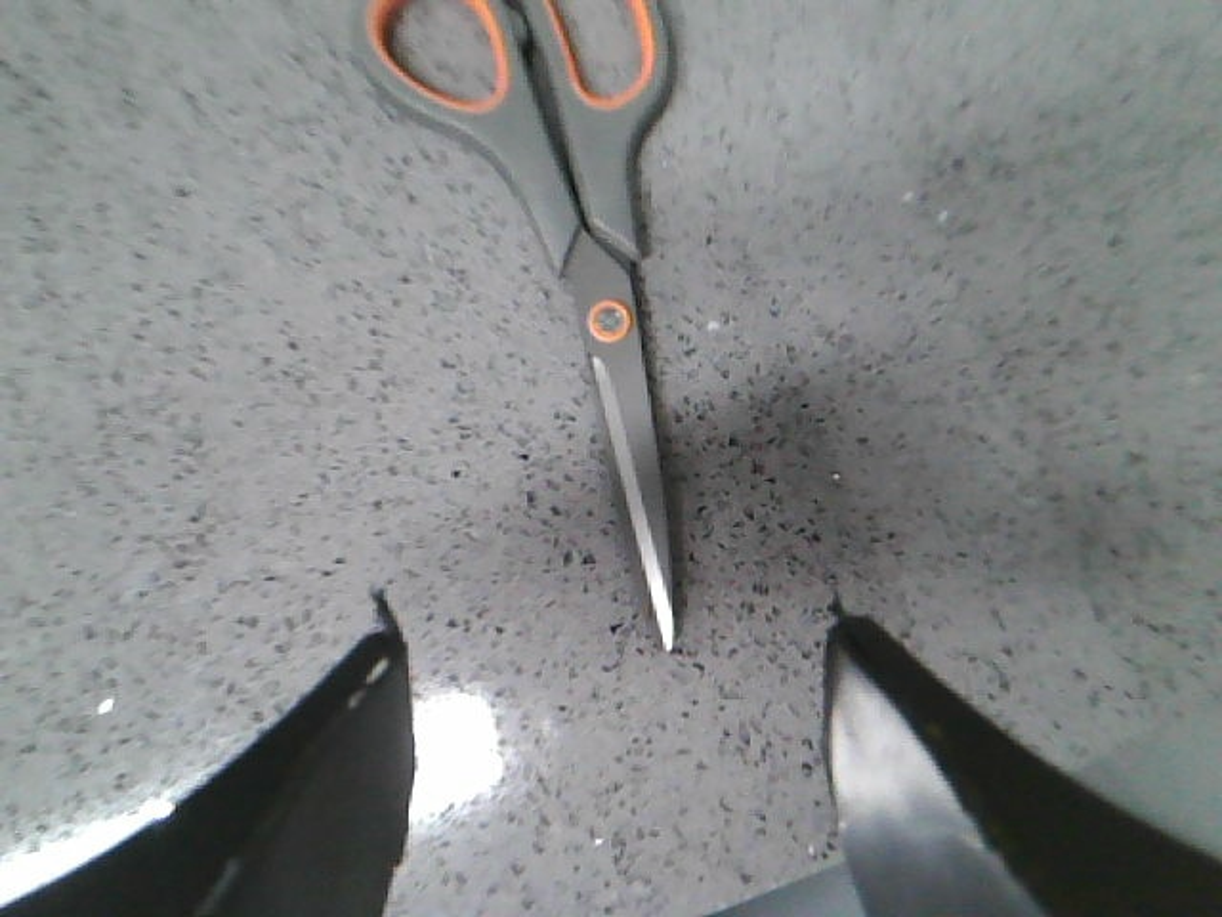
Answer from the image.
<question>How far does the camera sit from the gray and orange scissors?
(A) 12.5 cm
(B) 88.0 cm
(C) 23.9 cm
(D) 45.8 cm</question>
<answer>(C)</answer>
